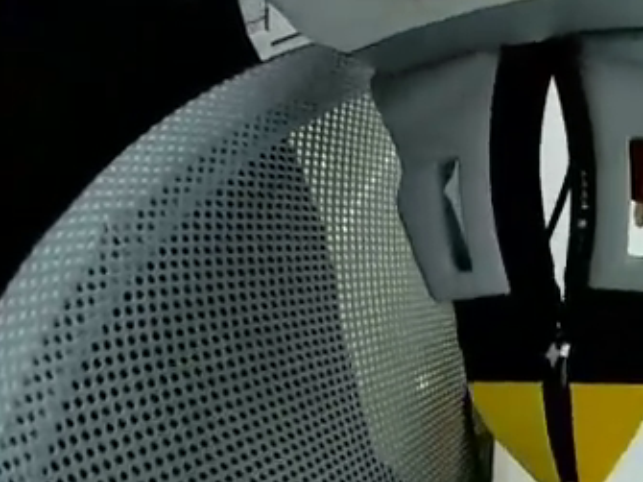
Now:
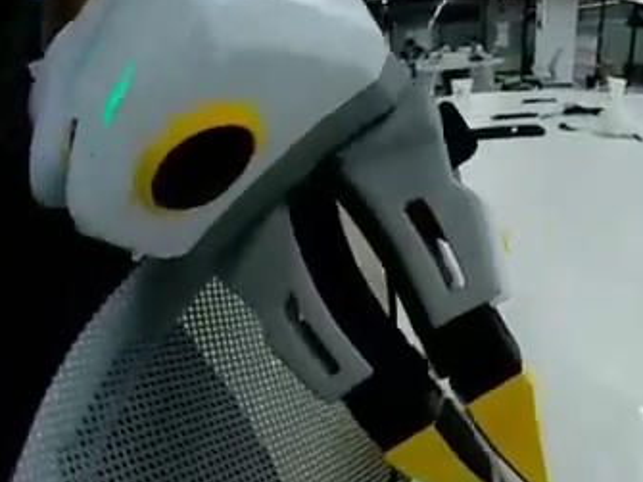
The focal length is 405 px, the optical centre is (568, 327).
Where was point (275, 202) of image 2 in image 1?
moved
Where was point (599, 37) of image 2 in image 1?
out of view
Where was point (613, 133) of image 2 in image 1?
out of view
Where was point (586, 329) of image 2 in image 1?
out of view
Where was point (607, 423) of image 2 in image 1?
out of view
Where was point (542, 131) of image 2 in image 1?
out of view
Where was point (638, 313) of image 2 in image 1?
out of view
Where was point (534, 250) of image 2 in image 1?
out of view
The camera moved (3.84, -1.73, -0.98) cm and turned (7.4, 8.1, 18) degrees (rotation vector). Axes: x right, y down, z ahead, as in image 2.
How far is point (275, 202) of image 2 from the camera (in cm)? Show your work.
Match in image 1: it moved, so can't triangulate
Estimated depth ≈ 8.5 cm
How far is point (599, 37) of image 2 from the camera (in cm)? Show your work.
Match in image 1: out of view, so can't triangulate
Estimated depth ≈ 461.1 cm
